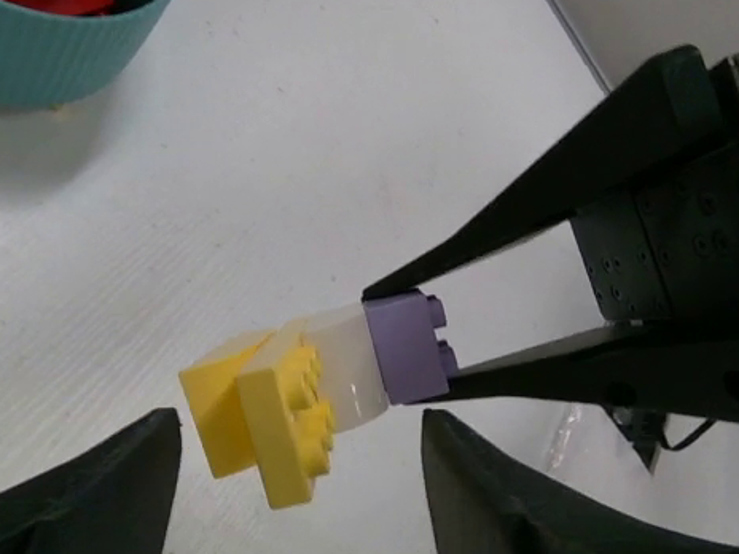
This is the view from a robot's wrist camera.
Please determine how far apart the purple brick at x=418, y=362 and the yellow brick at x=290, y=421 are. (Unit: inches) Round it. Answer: 3 inches
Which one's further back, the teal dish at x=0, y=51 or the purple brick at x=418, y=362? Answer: The teal dish
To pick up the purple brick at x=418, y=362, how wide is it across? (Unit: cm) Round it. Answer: 2 centimeters
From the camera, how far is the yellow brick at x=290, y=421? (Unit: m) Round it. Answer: 0.14 meters
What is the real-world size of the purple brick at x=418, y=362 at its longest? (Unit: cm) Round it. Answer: 3 centimeters
